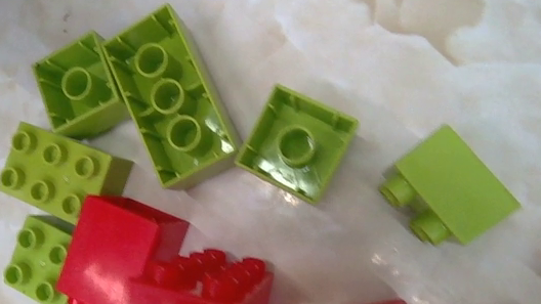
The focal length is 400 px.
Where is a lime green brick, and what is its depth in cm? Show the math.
Position in the image: (51, 171)
Opposite edges: (49, 213), (75, 141)
Apparent span = √((75 − 49)² + (213 − 141)²) = 77 px
Real span ≈ 3.2 cm
Depth = focal length × real span ÷ apparent span = 400 × 3.2 ÷ 77 = 16.6 cm
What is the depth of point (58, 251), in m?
0.166
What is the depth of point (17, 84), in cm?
19.5
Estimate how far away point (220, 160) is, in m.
0.146
